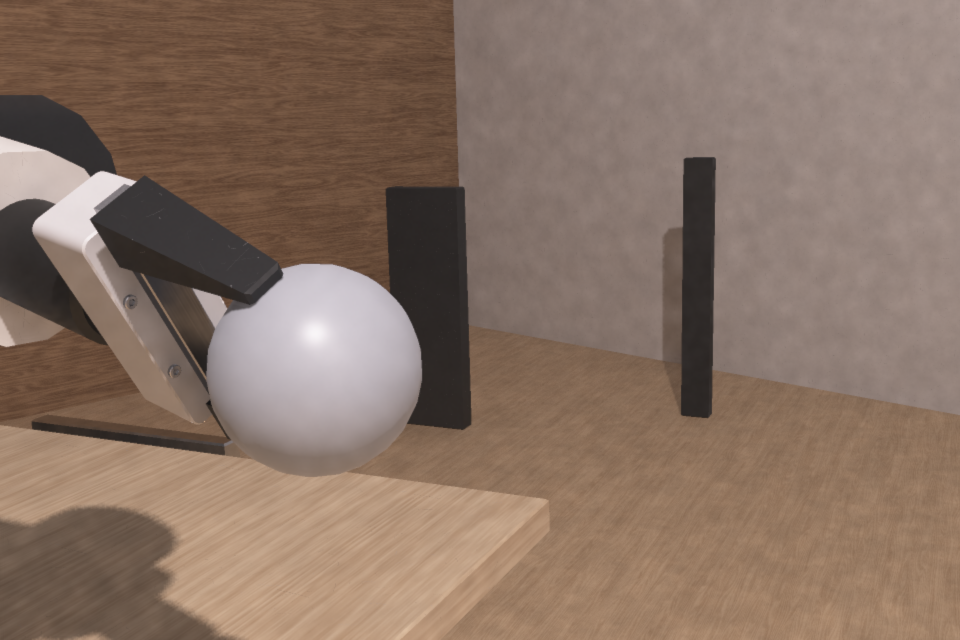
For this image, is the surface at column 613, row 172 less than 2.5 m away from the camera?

No

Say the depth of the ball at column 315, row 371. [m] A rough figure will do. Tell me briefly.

About 0.3 m.

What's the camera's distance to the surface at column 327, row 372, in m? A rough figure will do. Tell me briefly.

Around 0.3 m.

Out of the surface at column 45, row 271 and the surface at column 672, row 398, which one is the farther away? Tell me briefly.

My answer is the surface at column 672, row 398.

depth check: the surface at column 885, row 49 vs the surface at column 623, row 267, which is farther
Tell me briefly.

The surface at column 623, row 267 sits farther back.

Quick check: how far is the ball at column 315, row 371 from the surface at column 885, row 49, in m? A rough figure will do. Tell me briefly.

Approximately 3.2 m.

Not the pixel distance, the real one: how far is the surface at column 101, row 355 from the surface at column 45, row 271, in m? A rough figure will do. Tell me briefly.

My estimate is 3.4 m.

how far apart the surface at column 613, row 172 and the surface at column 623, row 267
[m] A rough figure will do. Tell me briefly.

Just about 0.4 m.

